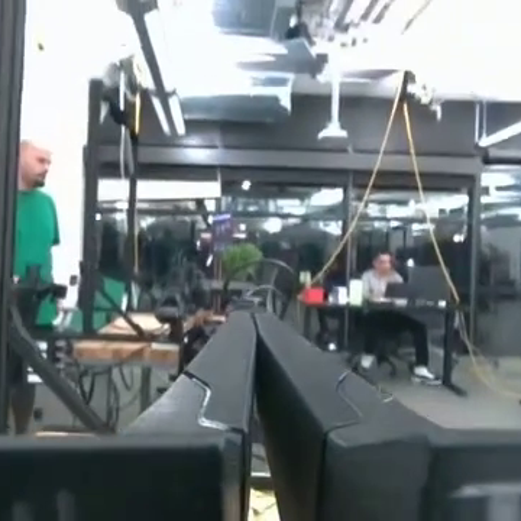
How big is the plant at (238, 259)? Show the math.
Actual span ≈ 22.0 cm
Edge pixels: (223, 251), (255, 269)
Apparent span = √((255 − 223)² + (269 − 251)²) = 37 px
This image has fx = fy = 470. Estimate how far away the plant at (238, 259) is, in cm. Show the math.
Depth = focal length × actual span ÷ apparent span = 470 × 22.0 ÷ 37 = 279.5 cm
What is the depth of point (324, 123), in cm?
451.1
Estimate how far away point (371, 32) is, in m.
3.275
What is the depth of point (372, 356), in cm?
445.2
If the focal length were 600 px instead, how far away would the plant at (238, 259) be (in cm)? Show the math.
Depth = focal length × actual span ÷ apparent span = 600 × 22.0 ÷ 37 = 356.8 cm
